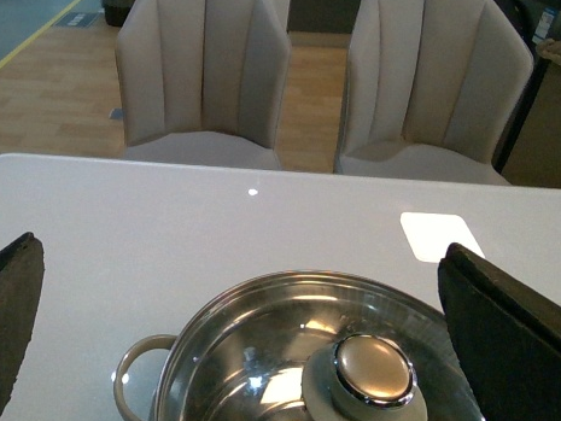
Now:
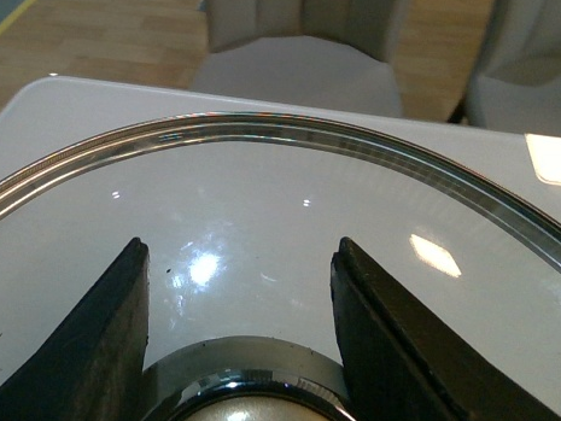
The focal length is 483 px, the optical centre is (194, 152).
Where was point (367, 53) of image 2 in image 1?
[255, 142]
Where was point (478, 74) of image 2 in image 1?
[340, 154]
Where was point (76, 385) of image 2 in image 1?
on the gripper
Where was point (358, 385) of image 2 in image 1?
on the gripper
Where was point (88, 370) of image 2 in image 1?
on the gripper
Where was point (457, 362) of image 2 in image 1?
on the gripper
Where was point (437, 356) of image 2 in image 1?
on the gripper
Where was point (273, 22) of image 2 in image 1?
[179, 120]
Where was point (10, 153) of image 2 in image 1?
out of view
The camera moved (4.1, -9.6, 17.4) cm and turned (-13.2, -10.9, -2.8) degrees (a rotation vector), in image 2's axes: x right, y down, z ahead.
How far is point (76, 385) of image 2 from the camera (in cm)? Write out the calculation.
Same point in image 1: it moves with the camera, so can't triangulate
Estimated depth ~ 6.2 cm
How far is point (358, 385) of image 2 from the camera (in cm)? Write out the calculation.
Same point in image 1: it moves with the camera, so can't triangulate
Estimated depth ~ 8.2 cm
